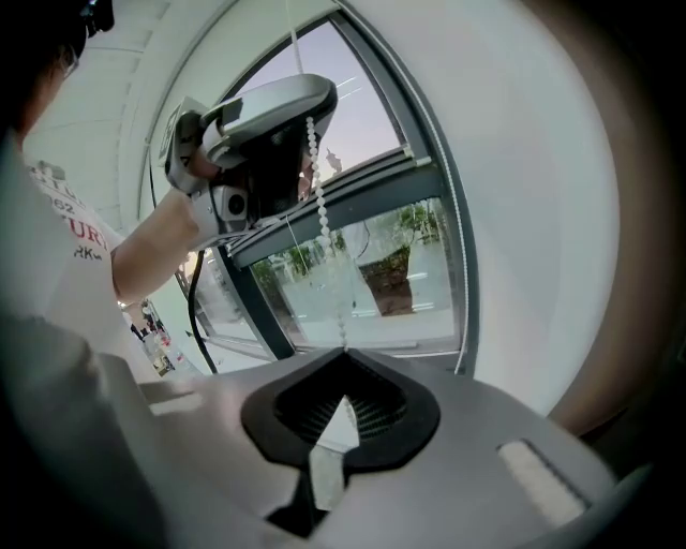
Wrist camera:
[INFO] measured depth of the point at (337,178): 385 mm.
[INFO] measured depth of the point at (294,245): 507 mm.
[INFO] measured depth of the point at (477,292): 329 mm.
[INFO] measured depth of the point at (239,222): 136 mm.
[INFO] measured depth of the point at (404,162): 311 mm.
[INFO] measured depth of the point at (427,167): 303 mm.
